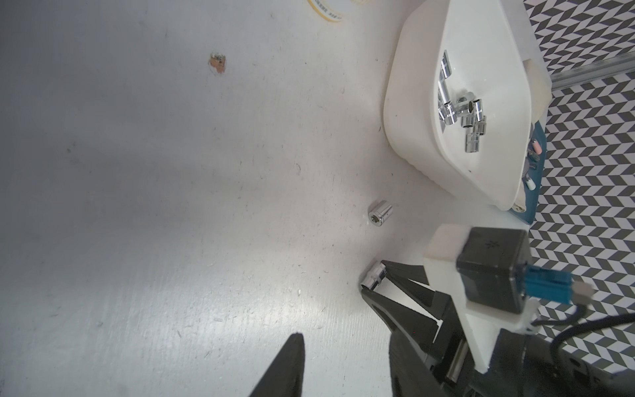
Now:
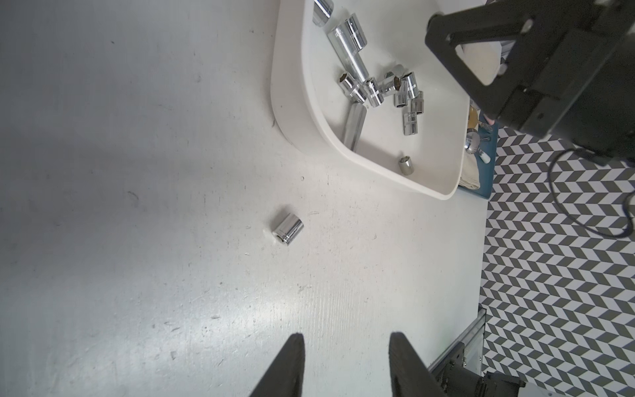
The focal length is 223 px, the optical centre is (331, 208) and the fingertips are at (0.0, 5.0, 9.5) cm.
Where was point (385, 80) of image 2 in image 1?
[459, 104]
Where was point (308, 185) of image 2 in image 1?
[395, 181]
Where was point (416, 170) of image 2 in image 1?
[475, 184]
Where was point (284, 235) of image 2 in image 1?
[380, 217]
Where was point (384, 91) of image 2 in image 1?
[458, 112]
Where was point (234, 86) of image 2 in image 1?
[361, 98]
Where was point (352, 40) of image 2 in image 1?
[441, 71]
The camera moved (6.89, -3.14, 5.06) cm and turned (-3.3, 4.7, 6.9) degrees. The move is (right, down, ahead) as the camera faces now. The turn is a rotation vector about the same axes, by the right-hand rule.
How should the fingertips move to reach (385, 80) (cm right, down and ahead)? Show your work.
In image 1: (459, 104)
Lens distortion: small
With the camera's turn undone = (459, 104) rotated by (3.3, -4.7, -6.9) degrees = (425, 79)
Disparity in x = 425 − 385 = 40 px
Pixels from centre = 425 − 331 = 94 px
Depth = (focal length × move right − pixels from centre × move ahead) ÷ disparity = (223 × 6.89 − 94 × 5.06) ÷ 40 = (1536.47 − 475.64) ÷ 40 = 1060.83 ÷ 40 = 26.5 cm
Right of the camera ≈ 6.4 cm
Down from the camera ≈ -14.3 cm
From the fingertips = (right, down, depth) − fingertips = (6.4, -14.3, 26.5) − (0.0, 5.0, 9.5) = (6.4, -19.3, 17.0) cm
Between the fingers? no
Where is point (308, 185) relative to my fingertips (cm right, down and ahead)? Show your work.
In image 1: (395, 181)
Lens distortion: small
With the camera's turn undone = (395, 181) rotated by (3.3, -4.7, -6.9) degrees = (372, 162)
Disparity in x = 372 − 308 = 64 px
Pixels from centre = 372 − 331 = 41 px
Depth = (focal length × move right − pixels from centre × move ahead) ÷ disparity = (223 × 6.89 − 41 × 5.06) ÷ 64 = (1536.47 − 207.46) ÷ 64 = 1329.01 ÷ 64 = 20.8 cm
Right of the camera = (x − centre x) × depth ÷ focal length = (308 − 331) × 20.8 ÷ 223 = -2.1 cm
Down from the camera = (y − centre y) × depth ÷ focal length = (185 − 208) × 20.8 ÷ 223 = -2.1 cm
From the fingertips = (right, down, depth) − fingertips = (-2.1, -2.1, 20.8) − (0.0, 5.0, 9.5) = (-2.1, -7.1, 11.3) cm
Between the fingers? no
